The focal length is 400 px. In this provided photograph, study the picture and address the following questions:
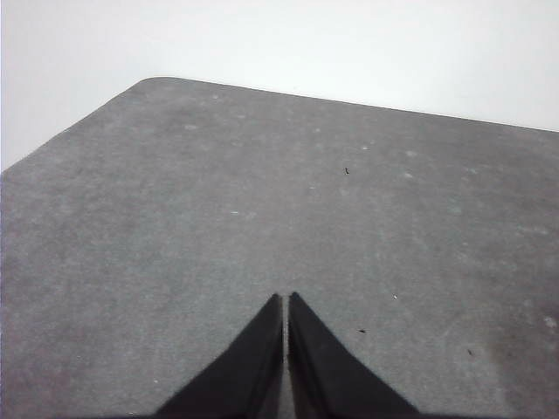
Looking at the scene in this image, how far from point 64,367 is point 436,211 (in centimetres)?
36.4

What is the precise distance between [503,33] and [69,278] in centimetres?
72.3

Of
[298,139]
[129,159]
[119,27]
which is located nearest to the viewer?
[129,159]

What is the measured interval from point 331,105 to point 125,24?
14.87 inches

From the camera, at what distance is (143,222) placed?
35.3 cm

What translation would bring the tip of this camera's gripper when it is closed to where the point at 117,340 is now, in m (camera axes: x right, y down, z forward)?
(-0.105, 0.052, 0.124)

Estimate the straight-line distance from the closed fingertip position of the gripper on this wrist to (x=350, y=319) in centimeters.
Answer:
17.3

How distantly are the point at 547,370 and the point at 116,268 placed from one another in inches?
12.23

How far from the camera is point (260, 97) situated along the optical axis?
69.8 cm

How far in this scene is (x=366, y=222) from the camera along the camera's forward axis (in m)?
0.395

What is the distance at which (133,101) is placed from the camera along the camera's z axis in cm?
61.0

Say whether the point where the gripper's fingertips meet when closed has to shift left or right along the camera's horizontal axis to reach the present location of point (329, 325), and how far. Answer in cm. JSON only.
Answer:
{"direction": "right", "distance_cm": 2.9}

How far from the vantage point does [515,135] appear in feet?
2.233

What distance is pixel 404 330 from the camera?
0.280 metres

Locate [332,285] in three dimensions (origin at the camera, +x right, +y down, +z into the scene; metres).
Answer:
(0.036, 0.060, 0.311)

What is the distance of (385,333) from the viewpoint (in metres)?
0.276

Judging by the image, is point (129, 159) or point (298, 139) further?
point (298, 139)

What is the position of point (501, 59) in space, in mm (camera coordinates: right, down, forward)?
(369, -258, 683)

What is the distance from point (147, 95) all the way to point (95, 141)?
0.626ft

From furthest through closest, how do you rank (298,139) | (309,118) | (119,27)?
1. (119,27)
2. (309,118)
3. (298,139)

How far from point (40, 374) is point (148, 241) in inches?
5.13

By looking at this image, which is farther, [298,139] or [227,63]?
[227,63]

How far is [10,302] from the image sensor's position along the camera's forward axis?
0.860 ft

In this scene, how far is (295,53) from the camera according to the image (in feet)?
2.272

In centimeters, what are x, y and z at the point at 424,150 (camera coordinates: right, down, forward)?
(20.0, -8.6, 57.7)

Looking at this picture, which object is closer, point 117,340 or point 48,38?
point 117,340

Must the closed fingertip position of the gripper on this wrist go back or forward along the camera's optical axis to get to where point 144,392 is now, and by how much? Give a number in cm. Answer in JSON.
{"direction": "forward", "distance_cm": 9.8}
